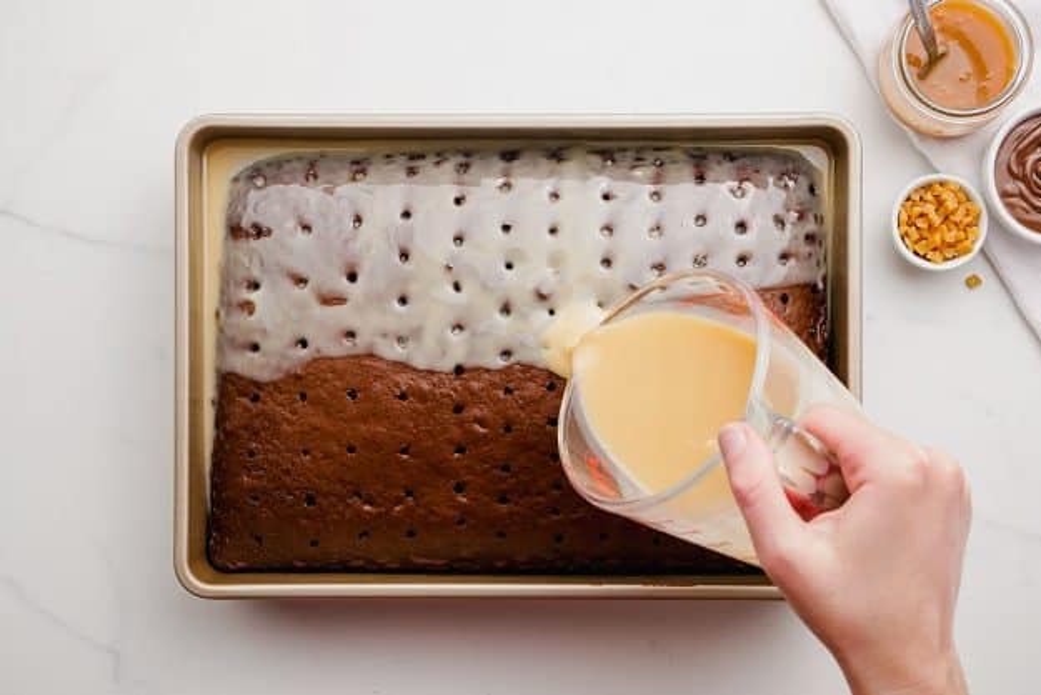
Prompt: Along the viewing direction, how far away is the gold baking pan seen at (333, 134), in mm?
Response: 845 mm

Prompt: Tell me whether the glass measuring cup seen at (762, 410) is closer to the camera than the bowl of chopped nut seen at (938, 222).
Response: yes

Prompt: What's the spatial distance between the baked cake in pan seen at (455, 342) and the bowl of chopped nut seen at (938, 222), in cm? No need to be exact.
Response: 27 cm

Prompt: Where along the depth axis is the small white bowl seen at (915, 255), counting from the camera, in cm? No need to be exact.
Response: 88 cm

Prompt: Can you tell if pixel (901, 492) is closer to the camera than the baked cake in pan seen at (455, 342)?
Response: yes

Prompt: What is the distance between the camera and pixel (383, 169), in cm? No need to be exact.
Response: 84 cm

